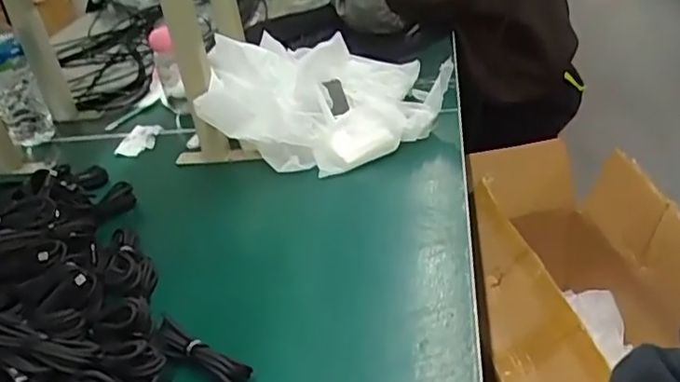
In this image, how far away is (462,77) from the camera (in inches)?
48.73

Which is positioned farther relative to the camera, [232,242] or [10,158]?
[10,158]

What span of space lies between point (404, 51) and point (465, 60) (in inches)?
5.33

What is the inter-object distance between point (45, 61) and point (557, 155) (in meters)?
0.830

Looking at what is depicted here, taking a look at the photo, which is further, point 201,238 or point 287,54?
point 287,54

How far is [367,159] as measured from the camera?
0.756 m

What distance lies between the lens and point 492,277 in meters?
0.848

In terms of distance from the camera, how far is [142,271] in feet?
2.003

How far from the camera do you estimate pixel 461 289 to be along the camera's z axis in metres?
0.562

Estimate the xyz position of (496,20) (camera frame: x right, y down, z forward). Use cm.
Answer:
(24.0, -26.1, 94.3)

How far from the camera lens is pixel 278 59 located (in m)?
0.827

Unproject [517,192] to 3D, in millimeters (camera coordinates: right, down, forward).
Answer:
(303, 2, 1046)

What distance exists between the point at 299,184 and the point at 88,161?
0.341 metres

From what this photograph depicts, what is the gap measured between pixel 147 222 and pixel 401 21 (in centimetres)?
61.0

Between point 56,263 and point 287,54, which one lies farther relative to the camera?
point 287,54

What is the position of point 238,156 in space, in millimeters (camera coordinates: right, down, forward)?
(-137, -46, 832)

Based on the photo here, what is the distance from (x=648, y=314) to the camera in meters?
0.891

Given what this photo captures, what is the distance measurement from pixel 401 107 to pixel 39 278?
45.2cm

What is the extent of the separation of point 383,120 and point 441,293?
276 millimetres

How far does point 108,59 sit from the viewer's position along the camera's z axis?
1.263 metres

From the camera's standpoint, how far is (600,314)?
0.915m

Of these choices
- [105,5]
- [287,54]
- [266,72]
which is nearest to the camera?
[266,72]

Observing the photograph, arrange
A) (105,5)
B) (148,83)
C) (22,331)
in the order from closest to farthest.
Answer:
(22,331) < (148,83) < (105,5)
